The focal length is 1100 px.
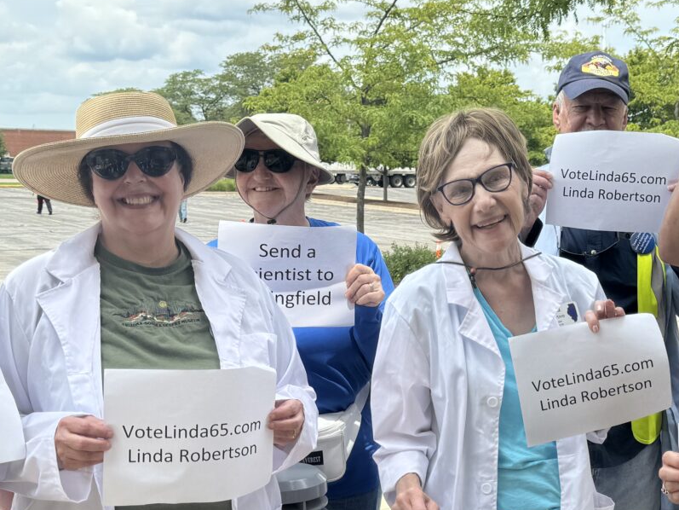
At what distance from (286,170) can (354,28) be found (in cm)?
1390

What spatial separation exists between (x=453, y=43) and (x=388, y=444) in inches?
577

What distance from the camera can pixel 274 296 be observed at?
336cm

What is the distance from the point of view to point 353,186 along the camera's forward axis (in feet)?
213

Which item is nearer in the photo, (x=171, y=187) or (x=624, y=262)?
(x=171, y=187)

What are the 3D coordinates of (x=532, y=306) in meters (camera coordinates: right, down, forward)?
(0.52, 0.14, 2.95)

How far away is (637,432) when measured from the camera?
3325 mm

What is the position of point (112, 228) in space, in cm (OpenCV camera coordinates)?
(-55, -6, 279)

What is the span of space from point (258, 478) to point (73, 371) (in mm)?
489

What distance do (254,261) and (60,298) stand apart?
2.99 feet

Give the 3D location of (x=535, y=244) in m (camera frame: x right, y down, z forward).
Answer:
(0.67, -0.04, 3.73)

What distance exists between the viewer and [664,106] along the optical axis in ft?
60.0

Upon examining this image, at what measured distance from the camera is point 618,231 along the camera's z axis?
344cm

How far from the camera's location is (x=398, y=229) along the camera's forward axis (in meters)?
32.5

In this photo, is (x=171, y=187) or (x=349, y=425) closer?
(x=171, y=187)

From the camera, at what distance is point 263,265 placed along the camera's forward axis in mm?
3451

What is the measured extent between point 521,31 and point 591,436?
5.66 meters

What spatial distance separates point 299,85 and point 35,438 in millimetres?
14927

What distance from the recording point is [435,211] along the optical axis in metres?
2.94

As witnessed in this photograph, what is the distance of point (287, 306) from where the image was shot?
11.5ft

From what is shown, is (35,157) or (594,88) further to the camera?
(594,88)
